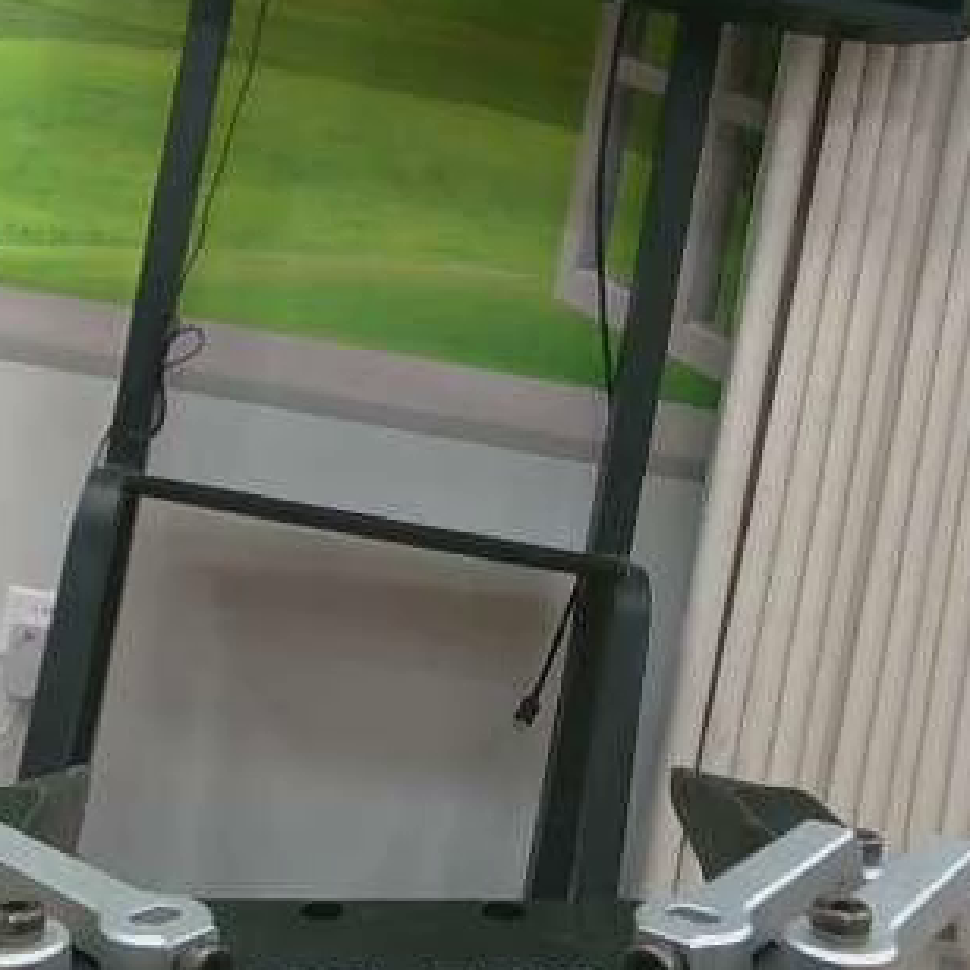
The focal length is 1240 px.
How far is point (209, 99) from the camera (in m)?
1.27
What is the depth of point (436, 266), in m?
1.40
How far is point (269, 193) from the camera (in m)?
1.41
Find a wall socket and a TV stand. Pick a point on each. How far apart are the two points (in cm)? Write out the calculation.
Wall socket: pixel (11, 650), depth ~ 139.1 cm
TV stand: pixel (584, 792), depth ~ 115.1 cm
Gap in the image plane ~ 60.5 cm
Depth gap = 139.1 - 115.1 = 24.0 cm
Total distance = sqrt(gap in the image plane**2 + depth gap**2) = sqrt(60.5**2 + 24.0**2) = 65.1 cm
